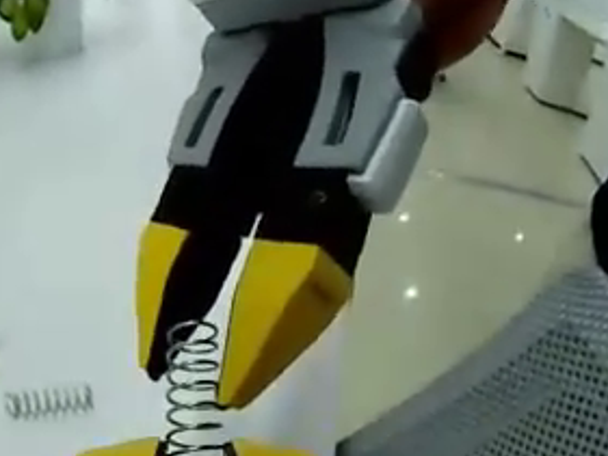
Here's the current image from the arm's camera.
> what is distance of pixel (403,98) to the camera
Roughly is fine.
13 centimetres
> Tell me how far into the scene pixel (156,370) sits, measured from the camera. Roughly is fine.
13 centimetres
> the depth at pixel (516,91)? Roughly is fine.
348 centimetres
> How far off is pixel (193,137) from pixel (429,154)? Roughly is fine.
235 centimetres
> Taking 300 centimetres as the threshold, is pixel (405,342) beyond it from the camera? Yes or no?
no
> In this picture, how far from the camera is pixel (429,154)? Roughly is fine.
236 centimetres
> From the camera's point of view, is pixel (193,137) more than 34 centimetres away? Yes or no?
no
